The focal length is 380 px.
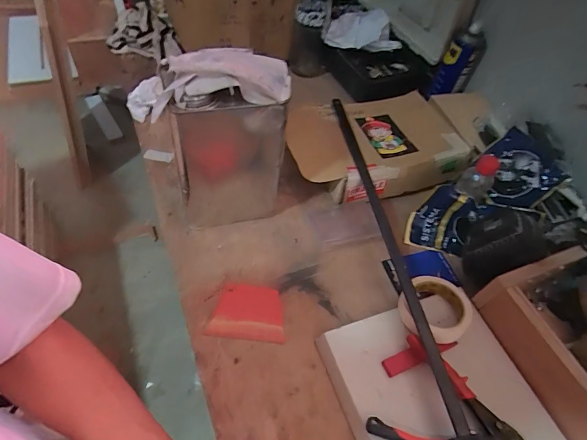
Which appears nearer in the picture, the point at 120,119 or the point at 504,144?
the point at 504,144

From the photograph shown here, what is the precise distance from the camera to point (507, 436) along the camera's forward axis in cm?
45.8

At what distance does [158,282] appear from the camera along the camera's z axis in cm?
144.0

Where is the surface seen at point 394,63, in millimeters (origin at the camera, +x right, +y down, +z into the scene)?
(232, -359, 872)

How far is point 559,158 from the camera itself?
2.056ft

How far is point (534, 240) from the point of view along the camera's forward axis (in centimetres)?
54.2

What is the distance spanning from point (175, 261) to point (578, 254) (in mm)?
608

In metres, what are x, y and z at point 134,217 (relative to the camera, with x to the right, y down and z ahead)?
(-0.672, -0.010, 1.618)

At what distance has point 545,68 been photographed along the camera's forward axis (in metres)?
0.673

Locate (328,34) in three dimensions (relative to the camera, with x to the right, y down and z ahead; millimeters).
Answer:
(83, -443, 913)

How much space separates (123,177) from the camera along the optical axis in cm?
169.3

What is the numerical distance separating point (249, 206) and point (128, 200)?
1.184 meters

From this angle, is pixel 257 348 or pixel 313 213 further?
pixel 313 213

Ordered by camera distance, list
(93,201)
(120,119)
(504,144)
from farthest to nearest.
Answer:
1. (120,119)
2. (93,201)
3. (504,144)

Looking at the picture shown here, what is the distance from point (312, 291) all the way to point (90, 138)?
1.855 meters

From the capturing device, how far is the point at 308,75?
94.7cm

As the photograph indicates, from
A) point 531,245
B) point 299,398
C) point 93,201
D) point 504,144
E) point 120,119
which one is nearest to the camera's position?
point 299,398

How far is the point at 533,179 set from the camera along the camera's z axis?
23.95 inches

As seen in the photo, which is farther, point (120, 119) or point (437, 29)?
point (120, 119)

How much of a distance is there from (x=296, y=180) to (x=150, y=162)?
0.291 metres

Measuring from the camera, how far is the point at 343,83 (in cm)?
98.4

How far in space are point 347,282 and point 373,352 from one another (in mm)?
119

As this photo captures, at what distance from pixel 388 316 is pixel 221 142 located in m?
0.422
